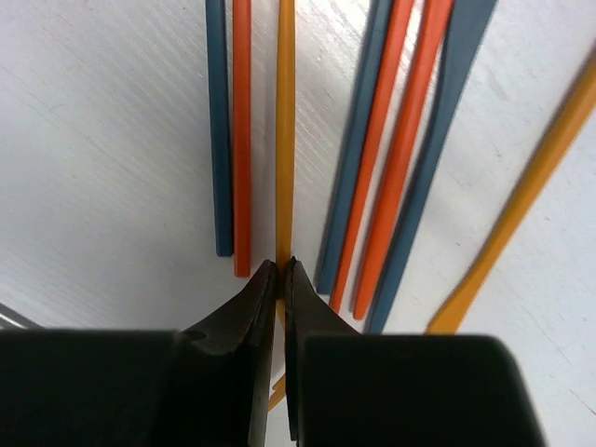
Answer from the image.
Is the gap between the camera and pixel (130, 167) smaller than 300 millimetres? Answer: Yes
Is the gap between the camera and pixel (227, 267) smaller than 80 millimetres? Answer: No
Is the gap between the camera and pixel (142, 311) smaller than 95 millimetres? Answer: No
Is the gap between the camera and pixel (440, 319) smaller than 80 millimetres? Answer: No
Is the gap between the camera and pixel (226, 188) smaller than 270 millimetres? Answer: Yes
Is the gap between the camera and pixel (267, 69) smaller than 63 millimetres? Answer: No
